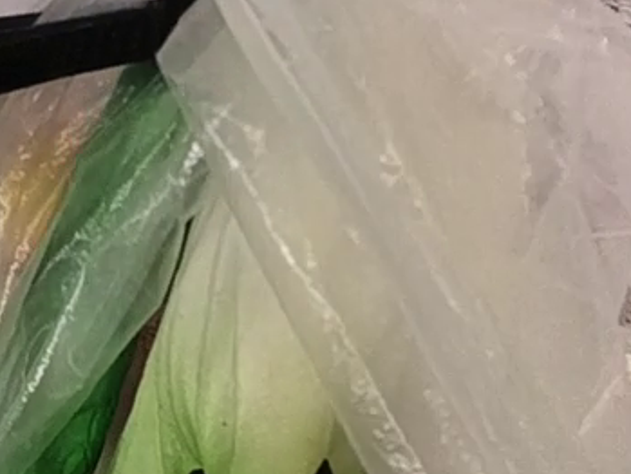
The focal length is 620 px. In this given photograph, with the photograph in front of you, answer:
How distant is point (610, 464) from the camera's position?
0.162 meters

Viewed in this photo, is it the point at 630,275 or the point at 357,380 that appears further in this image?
the point at 630,275

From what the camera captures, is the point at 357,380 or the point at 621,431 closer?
the point at 357,380

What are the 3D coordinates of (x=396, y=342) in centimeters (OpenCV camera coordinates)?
(1.2, 1.6, 9.4)

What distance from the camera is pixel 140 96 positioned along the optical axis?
11.5 centimetres

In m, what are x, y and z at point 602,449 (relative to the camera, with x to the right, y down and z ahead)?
(0.084, 0.062, 0.163)

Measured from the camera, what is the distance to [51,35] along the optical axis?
0.102 metres

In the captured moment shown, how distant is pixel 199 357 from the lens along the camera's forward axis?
0.090 metres

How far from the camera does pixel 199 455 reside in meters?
0.087

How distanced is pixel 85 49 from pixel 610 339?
0.168 metres

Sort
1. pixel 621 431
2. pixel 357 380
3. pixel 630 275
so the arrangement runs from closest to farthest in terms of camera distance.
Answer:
pixel 357 380 → pixel 621 431 → pixel 630 275

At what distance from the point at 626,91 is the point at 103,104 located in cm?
19.6

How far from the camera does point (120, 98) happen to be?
0.381 feet

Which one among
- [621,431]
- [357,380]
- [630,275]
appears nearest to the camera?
[357,380]

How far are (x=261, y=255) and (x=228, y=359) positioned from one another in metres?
0.016

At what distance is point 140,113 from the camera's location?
0.113 meters

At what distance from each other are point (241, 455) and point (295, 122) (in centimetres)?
5.2

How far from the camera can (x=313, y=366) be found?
0.089 m

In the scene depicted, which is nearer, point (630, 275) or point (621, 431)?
point (621, 431)

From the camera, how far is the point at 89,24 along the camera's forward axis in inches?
4.11

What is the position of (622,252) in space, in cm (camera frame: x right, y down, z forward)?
(10.3, 0.7, 19.3)

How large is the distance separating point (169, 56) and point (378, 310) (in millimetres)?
58
